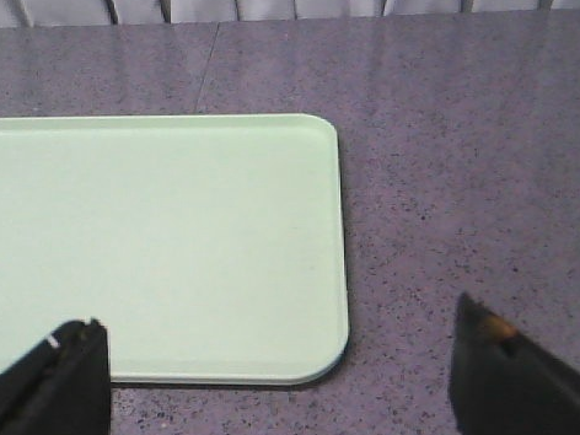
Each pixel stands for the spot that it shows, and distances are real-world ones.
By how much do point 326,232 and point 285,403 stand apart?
0.133 m

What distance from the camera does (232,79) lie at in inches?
23.63

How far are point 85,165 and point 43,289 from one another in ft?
0.433

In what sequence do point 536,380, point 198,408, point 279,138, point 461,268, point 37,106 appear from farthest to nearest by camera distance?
point 37,106, point 279,138, point 461,268, point 198,408, point 536,380

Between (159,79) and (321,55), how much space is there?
171mm

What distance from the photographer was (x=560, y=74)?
58.6 cm

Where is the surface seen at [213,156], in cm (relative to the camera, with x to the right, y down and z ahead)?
(-6.3, -5.0, 49.1)

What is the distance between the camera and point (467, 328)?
0.354 ft

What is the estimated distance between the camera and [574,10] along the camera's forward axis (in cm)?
69.8

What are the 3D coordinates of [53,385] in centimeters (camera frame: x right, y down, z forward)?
(-3.5, 2.5, 9.1)

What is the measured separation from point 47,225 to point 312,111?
25.0cm

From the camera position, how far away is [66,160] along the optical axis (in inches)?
19.19

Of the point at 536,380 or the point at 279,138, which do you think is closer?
the point at 536,380

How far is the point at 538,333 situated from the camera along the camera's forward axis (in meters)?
0.356

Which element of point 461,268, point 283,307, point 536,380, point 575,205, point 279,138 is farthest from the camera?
point 279,138

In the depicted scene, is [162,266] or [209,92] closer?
[162,266]

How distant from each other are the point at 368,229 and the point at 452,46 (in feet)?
1.013

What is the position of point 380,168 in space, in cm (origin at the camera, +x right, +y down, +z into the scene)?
(7.1, -3.8, 47.9)

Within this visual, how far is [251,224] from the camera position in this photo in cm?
42.9

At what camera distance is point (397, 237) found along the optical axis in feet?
1.373

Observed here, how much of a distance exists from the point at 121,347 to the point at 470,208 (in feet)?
0.842

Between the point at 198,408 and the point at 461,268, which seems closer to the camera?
the point at 198,408

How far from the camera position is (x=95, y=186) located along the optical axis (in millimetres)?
462
